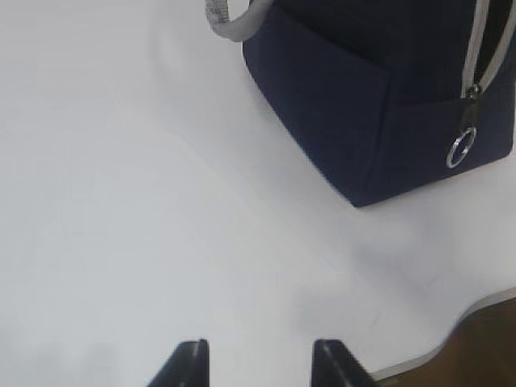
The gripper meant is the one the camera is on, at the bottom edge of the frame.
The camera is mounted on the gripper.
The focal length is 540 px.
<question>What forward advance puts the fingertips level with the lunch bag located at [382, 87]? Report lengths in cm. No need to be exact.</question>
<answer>24 cm along the approach axis.</answer>
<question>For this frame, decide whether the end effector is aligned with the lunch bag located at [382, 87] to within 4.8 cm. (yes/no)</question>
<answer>No</answer>
